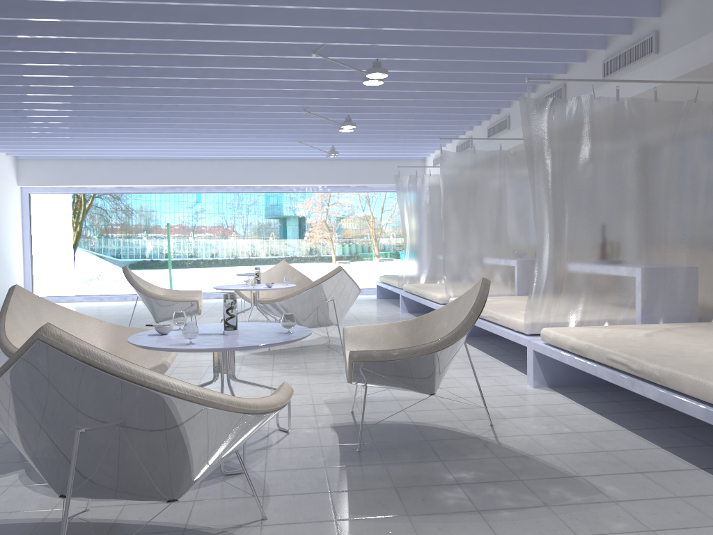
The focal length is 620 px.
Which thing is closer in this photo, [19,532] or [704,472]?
[19,532]

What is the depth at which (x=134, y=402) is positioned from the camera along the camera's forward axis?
5.08ft

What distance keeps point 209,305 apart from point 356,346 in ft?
22.4

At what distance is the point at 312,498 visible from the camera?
228 cm

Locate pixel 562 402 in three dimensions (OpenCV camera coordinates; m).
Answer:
(1.20, 0.78, 3.59)

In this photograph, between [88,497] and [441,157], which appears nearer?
[88,497]

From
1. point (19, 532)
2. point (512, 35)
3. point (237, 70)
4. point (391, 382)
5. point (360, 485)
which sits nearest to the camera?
point (19, 532)

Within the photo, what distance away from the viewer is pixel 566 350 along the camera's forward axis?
3.58m

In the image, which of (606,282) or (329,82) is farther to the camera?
(329,82)

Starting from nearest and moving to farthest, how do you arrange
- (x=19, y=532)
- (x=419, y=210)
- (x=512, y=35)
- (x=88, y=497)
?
(x=88, y=497), (x=19, y=532), (x=512, y=35), (x=419, y=210)

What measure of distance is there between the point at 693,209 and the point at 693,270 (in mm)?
406

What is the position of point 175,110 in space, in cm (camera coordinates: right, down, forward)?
(-203, -176, 690)

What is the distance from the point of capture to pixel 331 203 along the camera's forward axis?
12.8 m

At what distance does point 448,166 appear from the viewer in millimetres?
6133

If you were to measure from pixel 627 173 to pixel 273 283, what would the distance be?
10.7 feet

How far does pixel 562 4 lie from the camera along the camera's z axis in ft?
13.6

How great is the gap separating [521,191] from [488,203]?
0.35 metres

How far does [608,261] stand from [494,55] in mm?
2125

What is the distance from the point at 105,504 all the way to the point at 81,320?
4.50ft

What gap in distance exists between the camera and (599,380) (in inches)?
157

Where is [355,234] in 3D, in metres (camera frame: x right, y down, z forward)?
(-0.02, -0.69, 12.89)

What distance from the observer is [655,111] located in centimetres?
404

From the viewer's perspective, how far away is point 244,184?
10830mm
